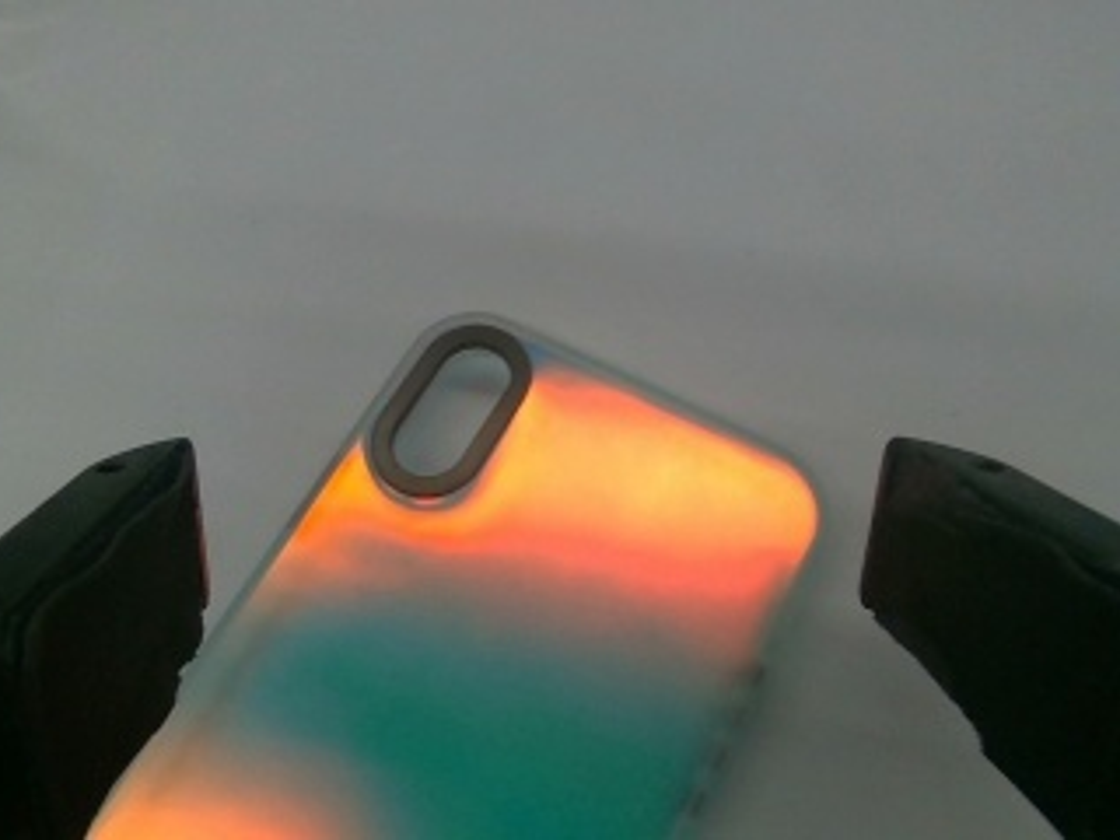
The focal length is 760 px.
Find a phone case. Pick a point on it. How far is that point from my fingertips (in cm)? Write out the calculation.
Where the fingertips would meet: at (524, 464), depth ≈ 11.2 cm
Phone case: at (474, 673), depth ≈ 12.6 cm
Ahead = object depth − fingertip depth = 12.6 − 11.2 = 1.4 cm
Right of the fingertips ≈ -0.7 cm
Down from the fingertips ≈ 3.6 cm
Total distance = √(ahead² + right² + down²) = √(1.4² + (-0.7)² + 3.6²) = 3.9 cm
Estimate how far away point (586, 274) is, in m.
0.152
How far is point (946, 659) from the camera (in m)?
0.081
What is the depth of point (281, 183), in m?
0.168
